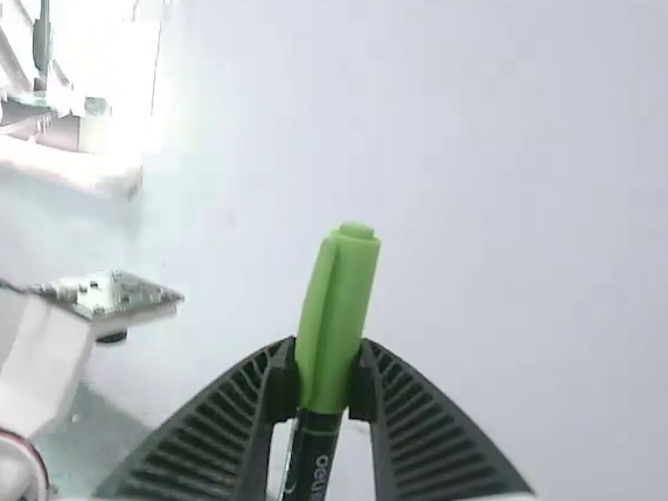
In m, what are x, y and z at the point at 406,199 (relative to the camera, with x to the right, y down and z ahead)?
(0.062, -0.044, 0.445)

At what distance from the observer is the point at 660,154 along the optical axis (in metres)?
0.35

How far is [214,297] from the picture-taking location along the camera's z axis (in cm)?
55.2

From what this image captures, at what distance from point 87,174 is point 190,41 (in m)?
0.19

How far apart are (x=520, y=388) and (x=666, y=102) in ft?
0.77

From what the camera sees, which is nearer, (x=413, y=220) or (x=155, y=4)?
(x=413, y=220)

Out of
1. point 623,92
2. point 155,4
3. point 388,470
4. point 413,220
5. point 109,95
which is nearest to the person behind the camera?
point 388,470

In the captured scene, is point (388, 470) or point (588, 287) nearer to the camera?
point (388, 470)

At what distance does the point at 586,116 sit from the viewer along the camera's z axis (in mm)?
372

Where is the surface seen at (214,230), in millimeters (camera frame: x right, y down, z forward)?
(-122, -20, 546)

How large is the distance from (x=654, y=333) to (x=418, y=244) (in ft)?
0.61

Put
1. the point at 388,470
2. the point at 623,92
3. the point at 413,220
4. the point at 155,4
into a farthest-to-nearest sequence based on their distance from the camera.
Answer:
the point at 155,4, the point at 413,220, the point at 623,92, the point at 388,470

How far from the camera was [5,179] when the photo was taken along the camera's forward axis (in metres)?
0.69

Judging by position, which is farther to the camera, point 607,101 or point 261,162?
point 261,162

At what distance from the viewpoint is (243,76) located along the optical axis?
1.684 feet

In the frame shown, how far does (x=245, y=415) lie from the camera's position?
0.10m

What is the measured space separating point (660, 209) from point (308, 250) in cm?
28.8

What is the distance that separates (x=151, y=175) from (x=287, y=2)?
0.23 metres

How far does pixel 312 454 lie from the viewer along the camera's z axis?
12.4 cm

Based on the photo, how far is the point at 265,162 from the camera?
0.51 m

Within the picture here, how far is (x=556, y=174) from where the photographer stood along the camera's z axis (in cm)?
38.6

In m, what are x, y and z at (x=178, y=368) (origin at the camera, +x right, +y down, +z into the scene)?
(-0.167, 0.127, 0.577)

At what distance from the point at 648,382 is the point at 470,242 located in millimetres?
163
